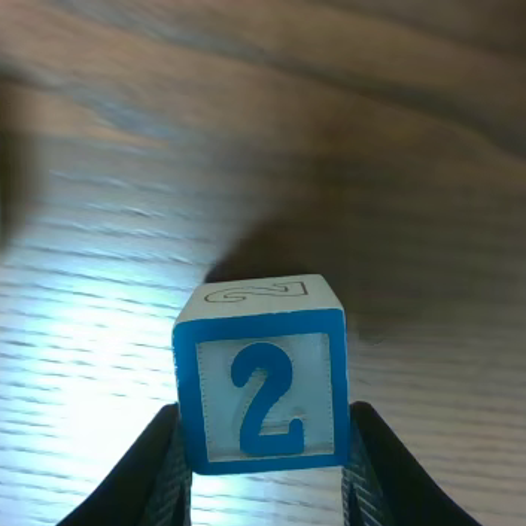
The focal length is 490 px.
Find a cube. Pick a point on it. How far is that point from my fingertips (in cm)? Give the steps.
Where the fingertips would meet: pixel (258, 443), depth ≈ 9.5 cm
Cube: pixel (258, 337), depth ≈ 8.1 cm
Forward = object depth - fingertip depth = 8.1 - 9.5 = -1.4 cm
Right of the fingertips ≈ 0.0 cm
Down from the fingertips ≈ -2.3 cm
Total distance = √(forward² + right² + down²) = √((-1.4)² + 0.0² + (-2.3)²) = 2.7 cm
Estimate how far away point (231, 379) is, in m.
0.08
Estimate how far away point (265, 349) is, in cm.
8.1
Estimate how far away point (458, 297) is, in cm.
11.2
